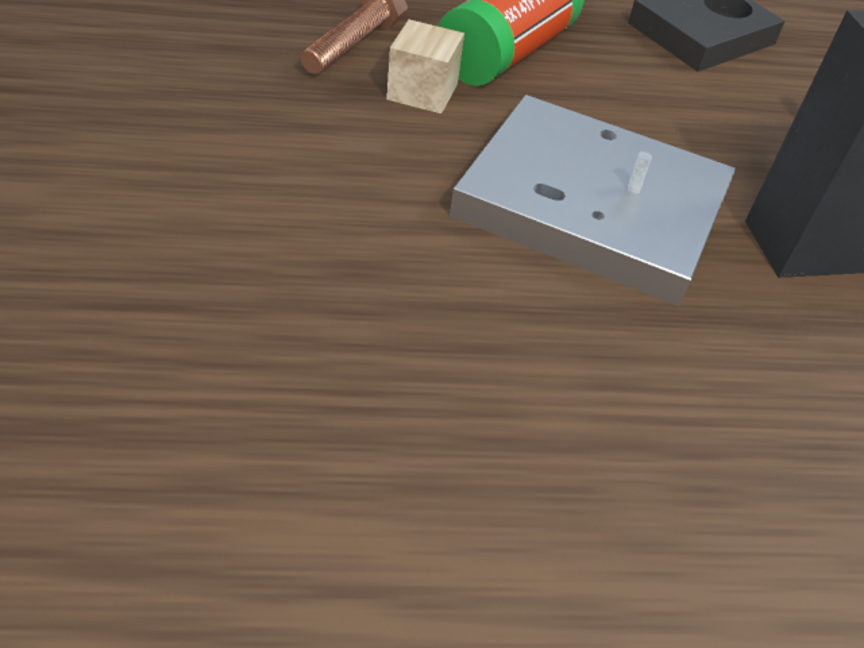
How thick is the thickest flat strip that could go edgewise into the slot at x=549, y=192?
0.4 in.
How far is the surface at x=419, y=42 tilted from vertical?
90°.
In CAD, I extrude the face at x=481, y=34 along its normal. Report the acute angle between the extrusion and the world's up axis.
90°.
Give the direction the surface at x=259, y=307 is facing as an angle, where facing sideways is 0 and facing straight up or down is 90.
90°.
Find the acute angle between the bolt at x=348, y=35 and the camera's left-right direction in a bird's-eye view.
61°.
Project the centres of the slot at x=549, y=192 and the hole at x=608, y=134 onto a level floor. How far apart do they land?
2.6 in.
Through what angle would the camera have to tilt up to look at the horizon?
48°.
